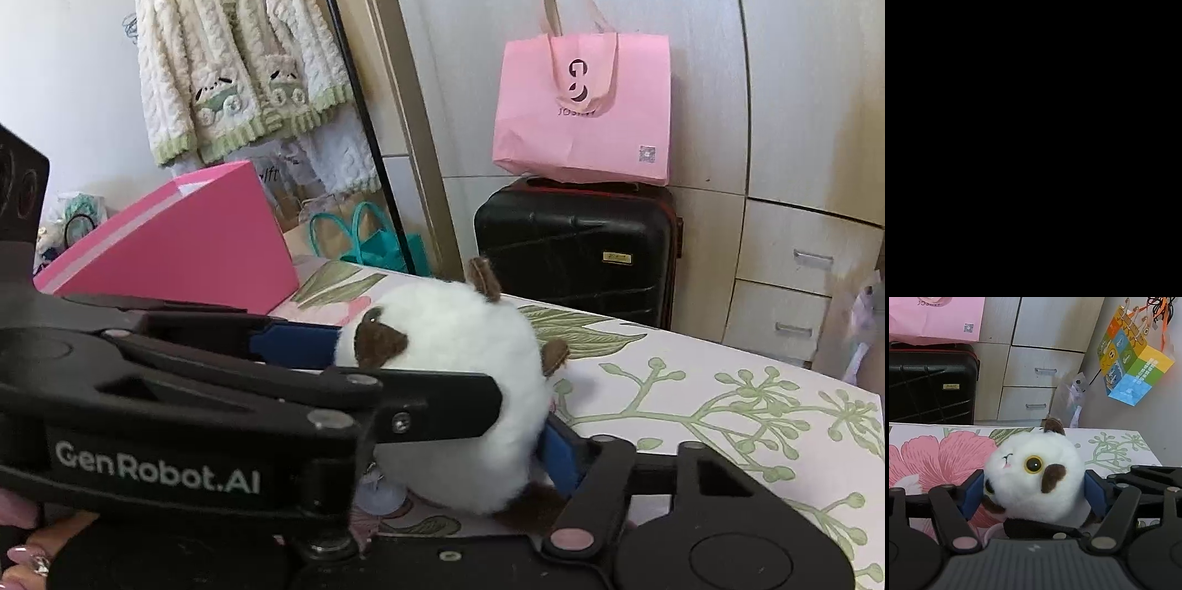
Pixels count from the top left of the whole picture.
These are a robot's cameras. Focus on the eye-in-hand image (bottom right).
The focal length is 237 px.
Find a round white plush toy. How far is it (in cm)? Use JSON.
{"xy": [1033, 477], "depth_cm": 12.9}
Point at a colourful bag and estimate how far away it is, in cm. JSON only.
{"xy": [1131, 366], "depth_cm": 57.1}
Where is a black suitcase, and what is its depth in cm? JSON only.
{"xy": [919, 385], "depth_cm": 60.4}
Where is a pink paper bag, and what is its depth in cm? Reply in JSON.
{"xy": [932, 299], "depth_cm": 56.1}
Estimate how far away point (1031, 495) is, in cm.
12.7
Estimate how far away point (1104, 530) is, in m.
0.066
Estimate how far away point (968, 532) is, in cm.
6.6
